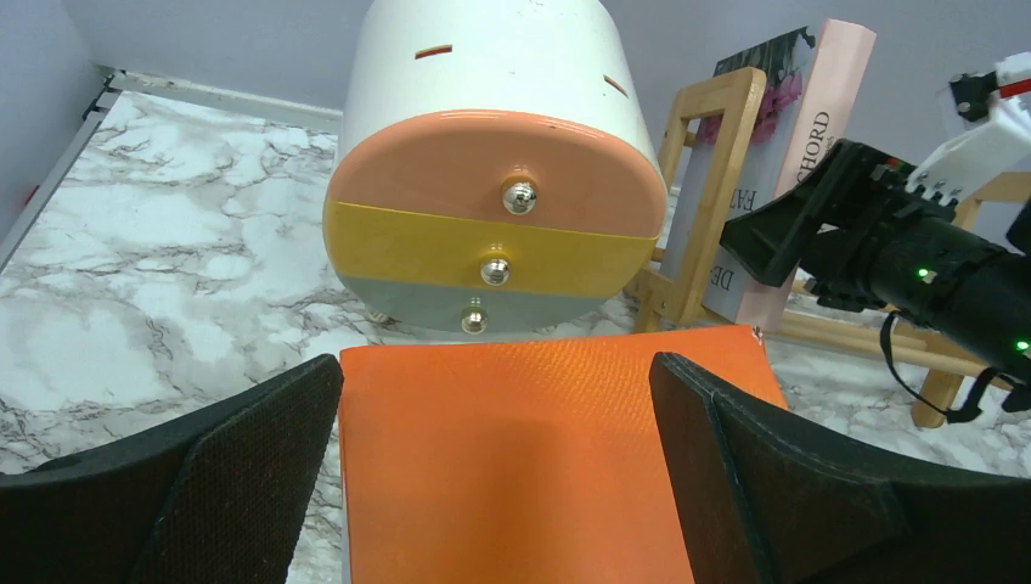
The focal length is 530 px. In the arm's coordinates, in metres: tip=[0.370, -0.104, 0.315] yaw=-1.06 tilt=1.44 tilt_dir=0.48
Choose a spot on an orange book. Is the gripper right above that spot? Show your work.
Orange book: pixel (506, 479)
Going straight down, the gripper lands at: (473, 405)
Offset right in the image ≈ 0.012 m
Offset up in the image ≈ -0.023 m
Image right, in the arm's axes = (cos(yaw), sin(yaw)) = (cos(-1.06), sin(-1.06)) = (0.489, -0.872)
Image up, in the arm's axes = (-sin(yaw), cos(yaw)) = (0.872, 0.489)
Move = offset right · image right + offset up · image up = 0.012 · (0.489, -0.872) + (-0.023) · (0.872, 0.489) = (-0.014, -0.022) m
Target = tip + move = (0.370, -0.104) + (-0.014, -0.022) = (0.356, -0.126) m
Distance to move = √((-0.014)² + (-0.022)²) = 0.026 m
Lined up (within 0.02 m)? 0.026 ≥ 0.02, so no
